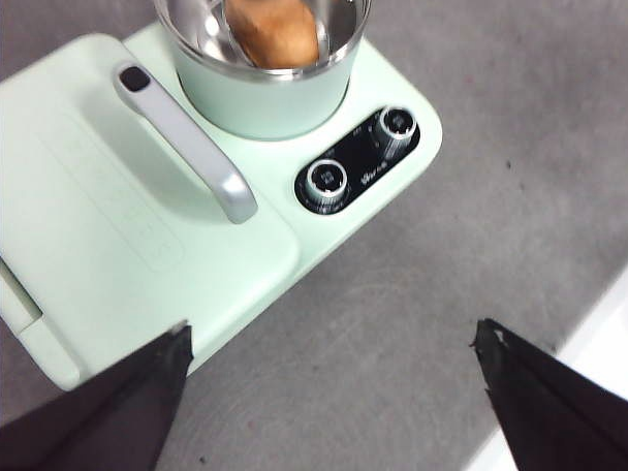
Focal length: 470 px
Q: What's the fingertip-to-target distance if the target is the tan-brown potato located at [273, 30]? A rough figure will do. Reply in plain English.
A: 11 inches.
